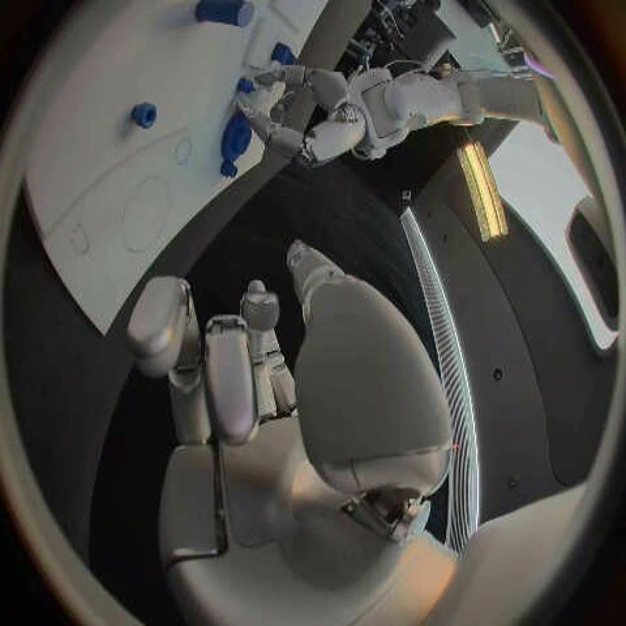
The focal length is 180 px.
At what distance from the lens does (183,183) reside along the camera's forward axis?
0.150m

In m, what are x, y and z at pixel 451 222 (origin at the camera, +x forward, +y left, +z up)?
(1.545, -1.672, 0.848)

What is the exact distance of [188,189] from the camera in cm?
16.6

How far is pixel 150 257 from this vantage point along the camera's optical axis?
0.494 feet

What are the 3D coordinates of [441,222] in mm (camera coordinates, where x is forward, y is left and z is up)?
(1711, -1654, 904)

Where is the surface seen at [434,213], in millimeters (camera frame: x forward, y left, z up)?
(1848, -1687, 1067)

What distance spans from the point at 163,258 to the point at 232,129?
163 mm

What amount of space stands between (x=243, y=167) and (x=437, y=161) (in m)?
3.024

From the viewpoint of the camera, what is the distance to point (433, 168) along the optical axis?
75.99 inches

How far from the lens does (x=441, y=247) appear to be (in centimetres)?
165.5

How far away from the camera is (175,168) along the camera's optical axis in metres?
0.126

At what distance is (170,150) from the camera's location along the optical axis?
10.6 centimetres

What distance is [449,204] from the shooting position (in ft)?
5.289

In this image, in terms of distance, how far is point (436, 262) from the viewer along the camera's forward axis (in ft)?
5.557
